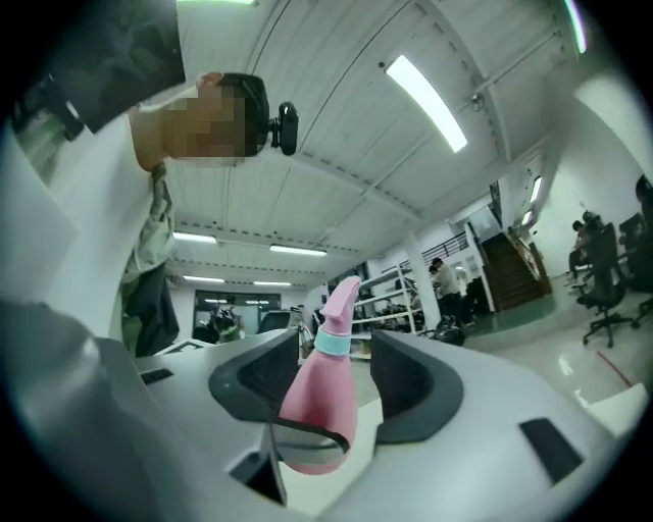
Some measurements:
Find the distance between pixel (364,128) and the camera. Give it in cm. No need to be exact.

Around 133 centimeters.

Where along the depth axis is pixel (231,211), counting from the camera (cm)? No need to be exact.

Around 222 centimeters.

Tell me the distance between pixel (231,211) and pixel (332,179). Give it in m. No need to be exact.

Around 1.70 meters.

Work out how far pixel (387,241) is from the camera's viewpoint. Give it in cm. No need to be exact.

Around 351 centimeters.

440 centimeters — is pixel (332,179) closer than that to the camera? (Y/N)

Y.

